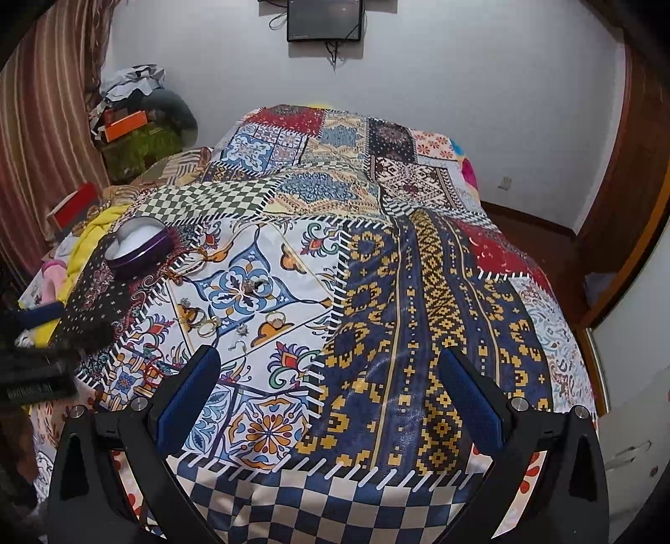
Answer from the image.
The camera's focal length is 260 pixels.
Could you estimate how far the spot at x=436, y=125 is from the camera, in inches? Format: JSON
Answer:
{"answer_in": 48.4}
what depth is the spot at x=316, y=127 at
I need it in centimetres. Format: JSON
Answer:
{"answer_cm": 69.6}
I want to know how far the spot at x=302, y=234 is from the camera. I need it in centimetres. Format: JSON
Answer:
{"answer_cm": 29.2}
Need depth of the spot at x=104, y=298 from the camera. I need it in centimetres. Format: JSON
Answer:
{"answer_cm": 22.8}
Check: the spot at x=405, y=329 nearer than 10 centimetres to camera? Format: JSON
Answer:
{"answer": false}
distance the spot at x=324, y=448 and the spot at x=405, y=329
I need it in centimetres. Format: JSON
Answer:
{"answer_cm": 9.8}
